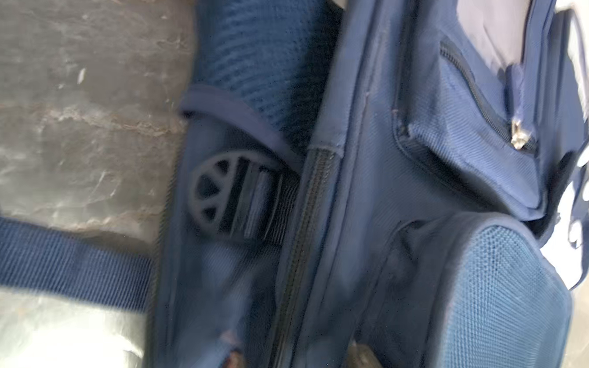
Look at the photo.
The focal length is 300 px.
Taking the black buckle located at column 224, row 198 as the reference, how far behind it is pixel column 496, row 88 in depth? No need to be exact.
Approximately 4 cm.
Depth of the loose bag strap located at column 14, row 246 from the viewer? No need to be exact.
Approximately 11 cm.
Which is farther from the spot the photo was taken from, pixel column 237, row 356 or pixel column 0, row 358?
Pixel column 0, row 358.
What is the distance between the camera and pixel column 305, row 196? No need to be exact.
Approximately 10 cm.
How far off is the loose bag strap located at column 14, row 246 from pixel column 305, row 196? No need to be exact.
Approximately 11 cm.
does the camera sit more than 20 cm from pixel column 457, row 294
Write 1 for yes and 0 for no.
0
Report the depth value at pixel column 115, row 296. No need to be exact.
Approximately 13 cm.
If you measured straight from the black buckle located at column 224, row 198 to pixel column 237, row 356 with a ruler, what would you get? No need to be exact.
Approximately 6 cm.
